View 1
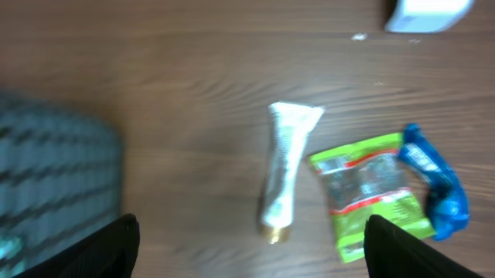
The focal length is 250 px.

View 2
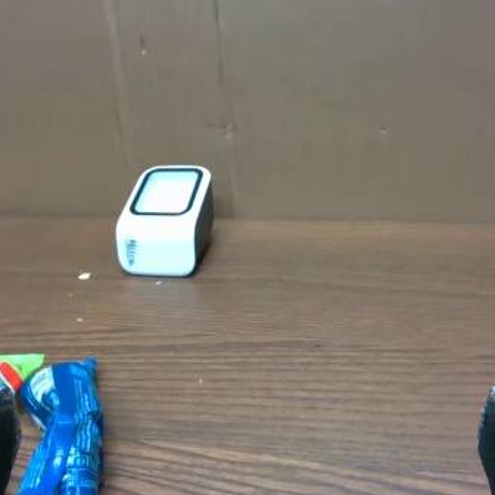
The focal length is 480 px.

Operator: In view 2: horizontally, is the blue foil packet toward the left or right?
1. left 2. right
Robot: 1
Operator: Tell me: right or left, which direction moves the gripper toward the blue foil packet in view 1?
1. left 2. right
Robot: 2
